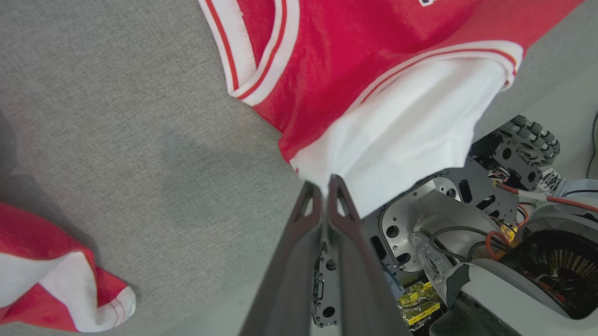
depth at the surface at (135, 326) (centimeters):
24
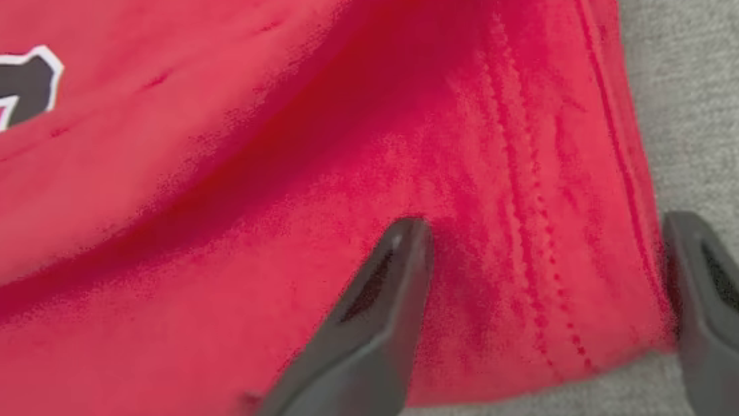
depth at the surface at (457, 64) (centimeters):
12
